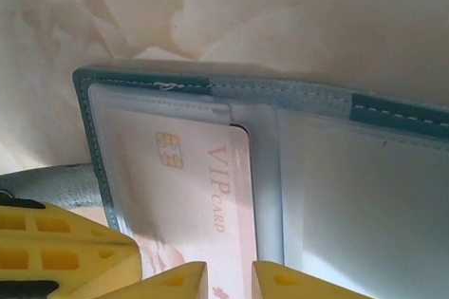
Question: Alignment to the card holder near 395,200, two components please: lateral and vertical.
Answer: The offset is 42mm to the right and 17mm up.

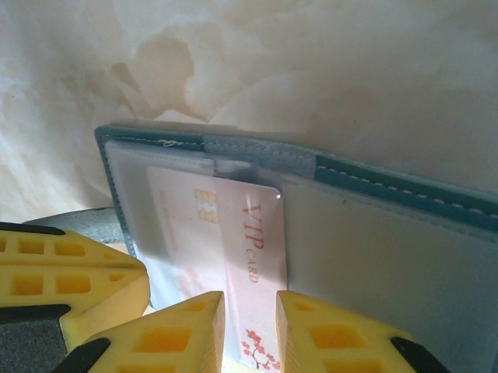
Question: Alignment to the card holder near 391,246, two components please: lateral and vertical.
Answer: The offset is 37mm to the right and 24mm up.

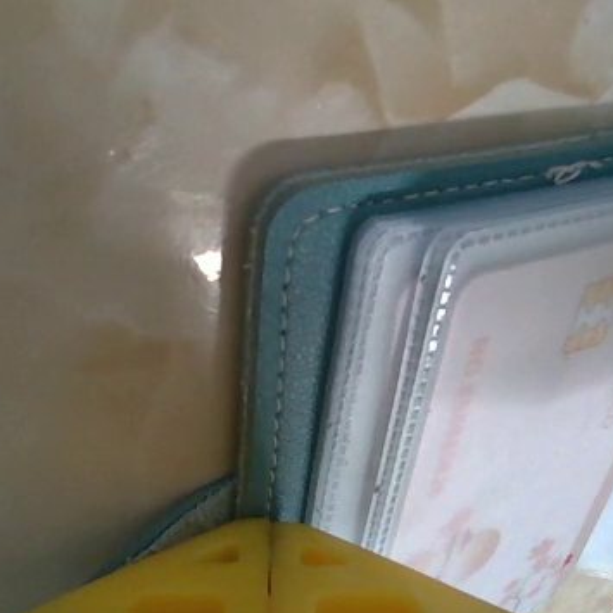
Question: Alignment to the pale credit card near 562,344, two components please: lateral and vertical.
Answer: The offset is 39mm to the right and 28mm up.

